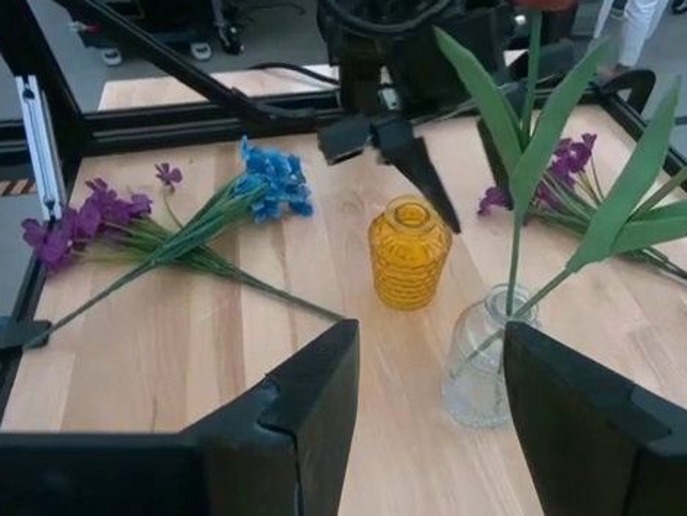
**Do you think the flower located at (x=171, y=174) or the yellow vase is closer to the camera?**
The yellow vase.

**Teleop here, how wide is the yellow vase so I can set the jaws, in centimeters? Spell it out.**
Six centimetres.

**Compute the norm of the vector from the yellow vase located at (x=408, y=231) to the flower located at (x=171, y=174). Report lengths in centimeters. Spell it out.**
Thirty-one centimetres.

